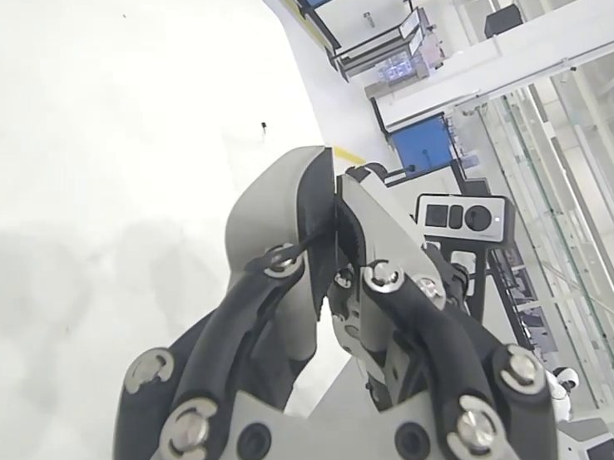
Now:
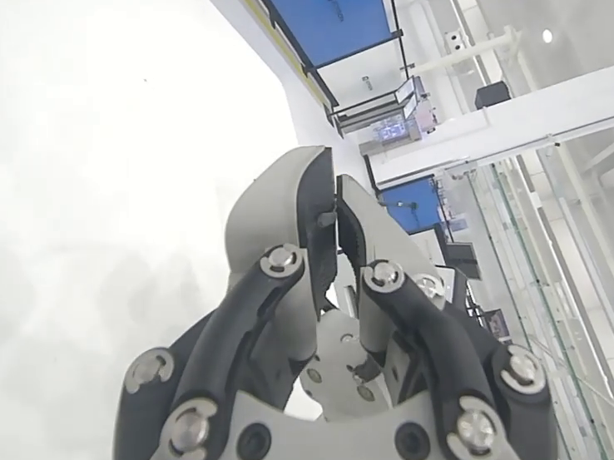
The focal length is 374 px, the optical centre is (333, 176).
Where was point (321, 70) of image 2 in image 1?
[319, 9]
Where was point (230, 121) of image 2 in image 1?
[229, 62]
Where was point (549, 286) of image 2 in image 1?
[563, 214]
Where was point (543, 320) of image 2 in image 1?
[557, 247]
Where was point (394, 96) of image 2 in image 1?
[399, 32]
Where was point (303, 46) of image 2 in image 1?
out of view
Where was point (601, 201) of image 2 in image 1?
out of view
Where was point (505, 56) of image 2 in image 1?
out of view
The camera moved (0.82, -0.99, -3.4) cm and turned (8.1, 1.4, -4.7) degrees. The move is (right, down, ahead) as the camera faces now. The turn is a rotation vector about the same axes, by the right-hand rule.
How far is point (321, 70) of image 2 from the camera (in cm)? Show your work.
Match in image 1: (319, 9)
Lens distortion: small
Without the rotation = (319, 9) rotated by (-8.1, -1.4, 4.7) degrees = (322, 68)
Disparity in y = 68 - 70 = -2 px, too small to triangulate
Depth: about 370.7 cm
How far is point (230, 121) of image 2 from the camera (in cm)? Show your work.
Match in image 1: (229, 62)
Lens distortion: small
Without the rotation = (229, 62) rotated by (-8.1, -1.4, 4.7) degrees = (230, 109)
Disparity in y = 109 - 121 = -12 px
Pixels from centre = 109 - 176 = -67 px
Depth = (focal length * move down - pixels from centre * move ahead) / disparity = (374 * (-0.99) - (-67) * (-3.4)) / (-12) = (-370.26 - 227.8) / (-12) = -598.06 / (-12) = 49.8 cm
